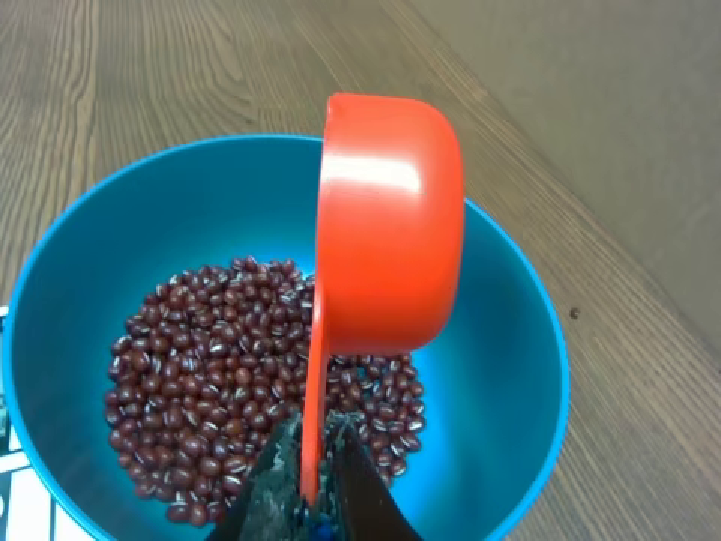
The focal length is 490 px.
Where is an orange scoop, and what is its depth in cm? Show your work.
Pixel: (392, 172)
Edges: (316, 298), (451, 307)
Size in pixels = √((451 − 316)² + (307 − 298)²) = 135 px
True size ≈ 2.9 cm
Depth = focal length × true size / size in pixels = 490 × 2.9 / 135 = 10.5 cm
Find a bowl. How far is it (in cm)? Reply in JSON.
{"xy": [212, 203], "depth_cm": 21.1}
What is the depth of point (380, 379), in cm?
20.3
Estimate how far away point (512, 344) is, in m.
0.174
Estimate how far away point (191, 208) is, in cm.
20.5
